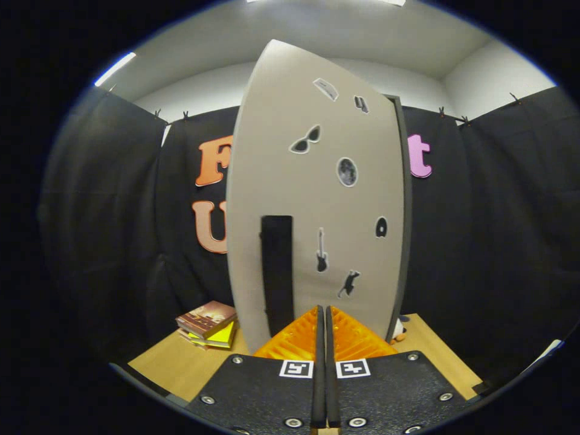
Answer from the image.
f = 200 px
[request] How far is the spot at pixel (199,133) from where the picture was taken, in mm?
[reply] 1021 mm.
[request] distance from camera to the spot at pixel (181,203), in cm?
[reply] 101.0 cm.
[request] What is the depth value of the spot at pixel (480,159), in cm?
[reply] 65.9 cm.
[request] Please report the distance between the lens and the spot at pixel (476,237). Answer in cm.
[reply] 69.9 cm.
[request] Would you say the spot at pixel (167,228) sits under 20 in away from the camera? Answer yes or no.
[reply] No.
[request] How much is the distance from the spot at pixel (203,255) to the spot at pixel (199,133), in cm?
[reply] 81.8 cm.
